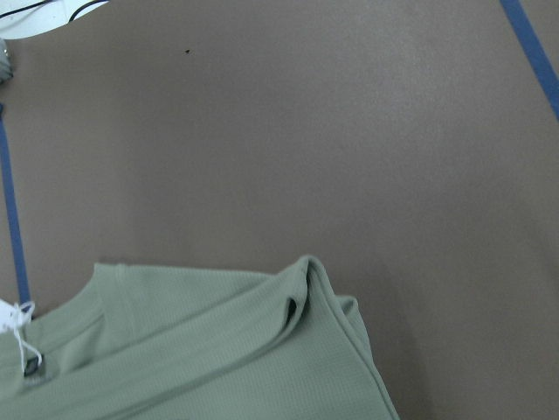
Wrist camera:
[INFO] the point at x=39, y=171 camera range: 34 centimetres.
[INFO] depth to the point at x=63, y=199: 33 centimetres.
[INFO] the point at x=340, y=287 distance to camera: 26 centimetres.
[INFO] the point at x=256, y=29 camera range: 30 centimetres.
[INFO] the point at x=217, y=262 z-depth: 28 centimetres.
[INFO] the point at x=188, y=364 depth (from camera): 27 centimetres.
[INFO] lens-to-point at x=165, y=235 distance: 30 centimetres.
